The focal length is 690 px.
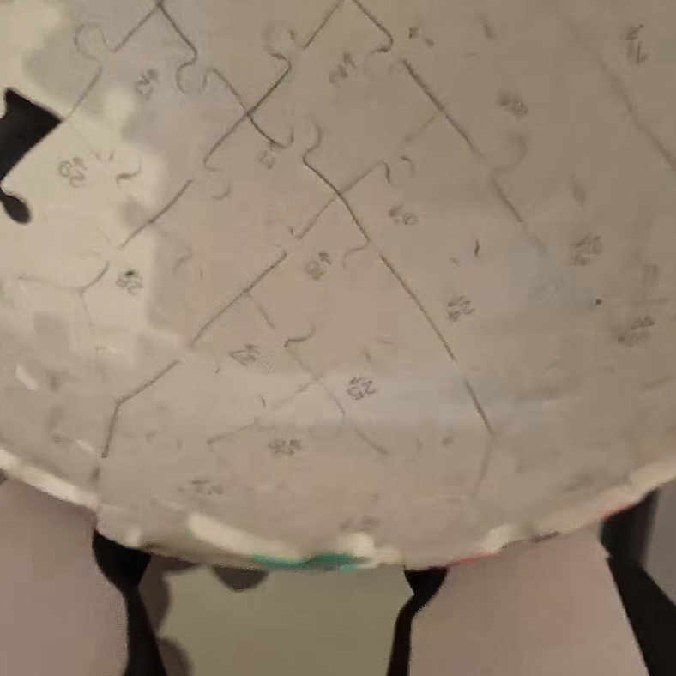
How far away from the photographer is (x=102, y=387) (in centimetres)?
11.5

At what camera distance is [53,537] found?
85mm

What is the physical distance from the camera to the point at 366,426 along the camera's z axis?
0.116 meters

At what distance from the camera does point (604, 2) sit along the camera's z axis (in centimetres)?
11.5

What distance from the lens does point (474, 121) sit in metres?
0.132

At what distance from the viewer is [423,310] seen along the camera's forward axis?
5.18 inches

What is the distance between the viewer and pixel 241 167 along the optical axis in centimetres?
14.2

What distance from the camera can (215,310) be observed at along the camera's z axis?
134 mm
